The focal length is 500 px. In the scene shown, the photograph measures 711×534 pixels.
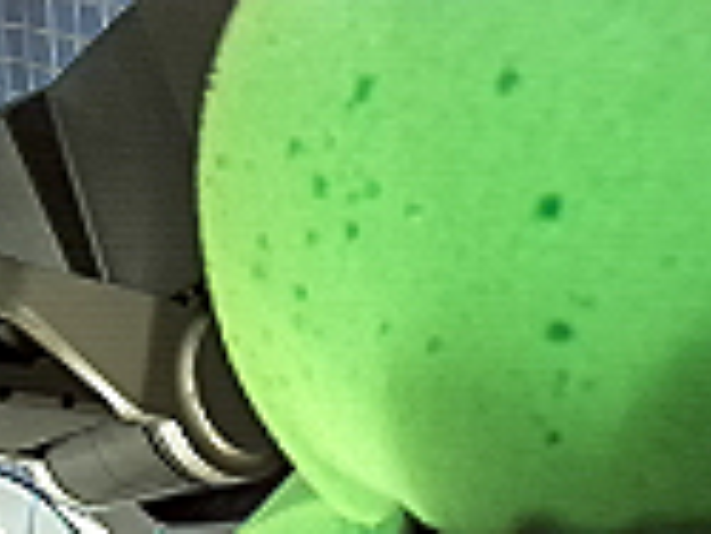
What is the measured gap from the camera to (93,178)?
1.456 ft

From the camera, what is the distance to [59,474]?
13.28 inches

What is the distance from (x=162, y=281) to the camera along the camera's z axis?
1.391 ft

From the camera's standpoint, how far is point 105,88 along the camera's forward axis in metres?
0.42

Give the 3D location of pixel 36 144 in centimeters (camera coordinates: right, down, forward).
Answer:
(-28.2, -10.8, 45.3)

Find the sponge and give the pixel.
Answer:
(526,241)

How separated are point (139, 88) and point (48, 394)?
250 millimetres

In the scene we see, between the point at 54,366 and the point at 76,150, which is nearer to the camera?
the point at 54,366

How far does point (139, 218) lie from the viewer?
1.386 ft

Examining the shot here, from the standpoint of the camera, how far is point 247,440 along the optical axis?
0.30 metres

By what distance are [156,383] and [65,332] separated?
0.175 feet

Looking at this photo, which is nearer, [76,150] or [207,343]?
[207,343]

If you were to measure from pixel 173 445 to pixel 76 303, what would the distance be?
0.10 meters

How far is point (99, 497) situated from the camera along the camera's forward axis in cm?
32.9

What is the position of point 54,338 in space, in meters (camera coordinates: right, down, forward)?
(-0.150, 0.036, 0.254)

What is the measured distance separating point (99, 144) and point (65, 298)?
226 millimetres

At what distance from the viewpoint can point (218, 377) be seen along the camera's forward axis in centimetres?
29.5
